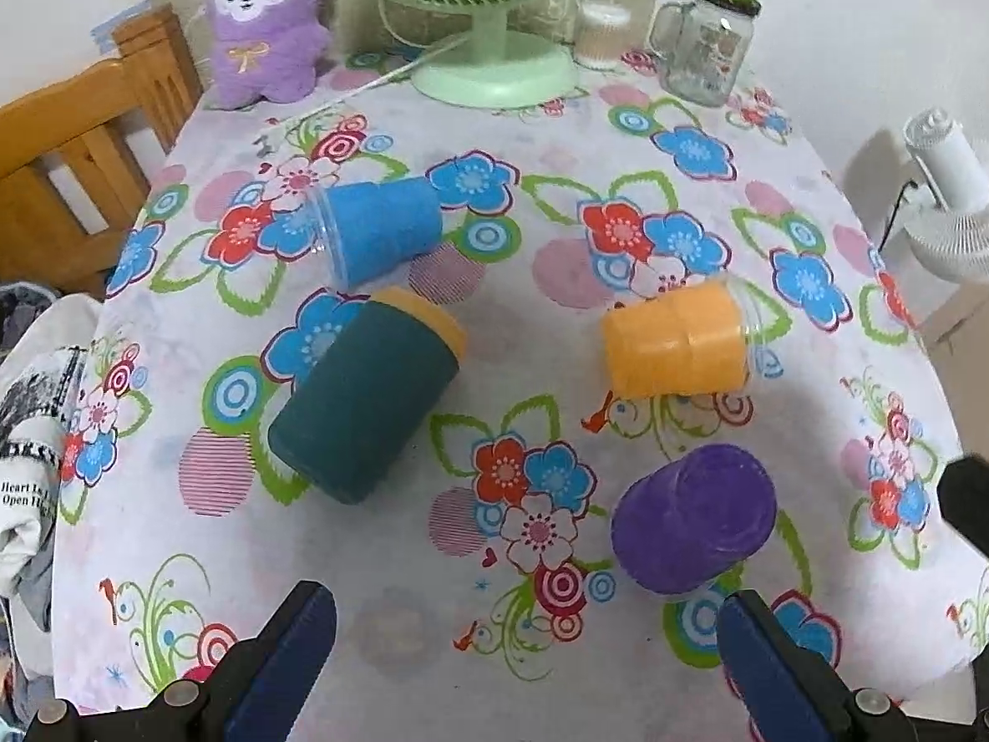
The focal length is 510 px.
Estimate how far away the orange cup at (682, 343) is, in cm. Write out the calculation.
Real size: about 6.0 cm
Opposite edges: (673, 290), (691, 395)
Apparent size = sqrt((691 - 673)^2 + (395 - 290)^2) = 107 px
Distance from the camera = focal length * real size / apparent size = 510 * 6.0 / 107 = 28.6 cm
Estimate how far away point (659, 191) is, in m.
0.387
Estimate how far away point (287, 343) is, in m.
0.310
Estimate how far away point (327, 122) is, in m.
0.402
